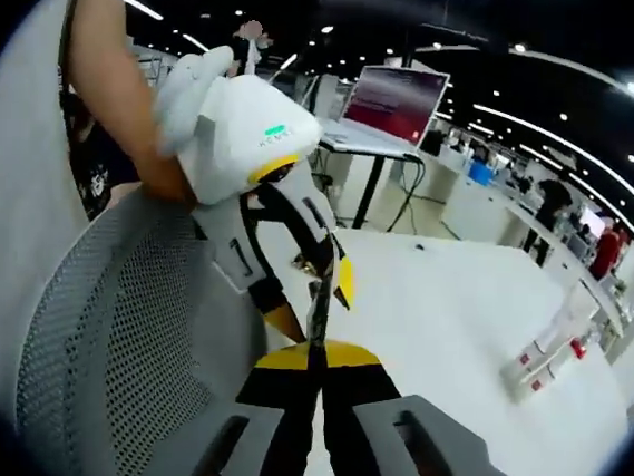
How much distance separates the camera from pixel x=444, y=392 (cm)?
roughly 21.8 centimeters
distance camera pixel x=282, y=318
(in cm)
roughly 16.7 centimeters
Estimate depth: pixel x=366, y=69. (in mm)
roughly 648 millimeters
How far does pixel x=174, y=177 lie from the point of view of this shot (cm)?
roughly 13.5 centimeters
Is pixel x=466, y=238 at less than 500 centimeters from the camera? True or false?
true
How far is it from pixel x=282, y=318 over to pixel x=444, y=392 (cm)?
roughly 23.6 centimeters
